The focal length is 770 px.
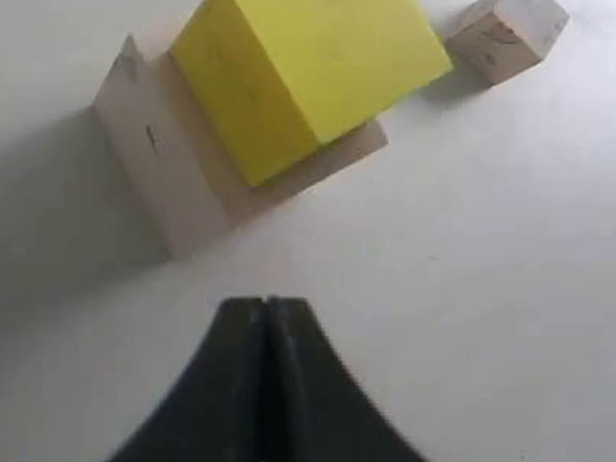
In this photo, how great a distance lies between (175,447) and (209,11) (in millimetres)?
182

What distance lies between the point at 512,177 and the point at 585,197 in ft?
0.17

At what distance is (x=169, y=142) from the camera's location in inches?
11.20

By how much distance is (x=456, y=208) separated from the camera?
0.41m

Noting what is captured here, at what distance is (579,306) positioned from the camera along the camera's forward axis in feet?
1.43

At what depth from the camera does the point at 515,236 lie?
16.85 inches

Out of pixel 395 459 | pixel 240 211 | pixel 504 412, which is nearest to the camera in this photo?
pixel 395 459

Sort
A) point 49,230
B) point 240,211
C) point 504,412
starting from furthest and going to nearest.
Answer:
1. point 504,412
2. point 49,230
3. point 240,211

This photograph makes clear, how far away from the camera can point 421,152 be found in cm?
41.3

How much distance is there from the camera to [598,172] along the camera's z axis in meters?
0.46

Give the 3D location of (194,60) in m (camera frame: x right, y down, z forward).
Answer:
(-0.039, -0.059, 0.260)

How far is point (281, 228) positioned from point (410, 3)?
14.7 centimetres

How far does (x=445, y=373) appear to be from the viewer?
392 mm

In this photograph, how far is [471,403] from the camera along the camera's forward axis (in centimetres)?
39.5

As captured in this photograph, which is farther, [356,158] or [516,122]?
[516,122]

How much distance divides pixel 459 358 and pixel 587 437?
84 mm

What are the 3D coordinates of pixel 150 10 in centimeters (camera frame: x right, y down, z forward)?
(-7.6, -10.7, 36.0)

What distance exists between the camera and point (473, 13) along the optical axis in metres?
0.43

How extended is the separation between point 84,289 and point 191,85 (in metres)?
0.11

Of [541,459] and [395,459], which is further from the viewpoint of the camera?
[541,459]

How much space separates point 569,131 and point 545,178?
38mm

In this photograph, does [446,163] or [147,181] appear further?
[446,163]

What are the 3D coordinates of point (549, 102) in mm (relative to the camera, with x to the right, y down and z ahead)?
(143, -77, 459)
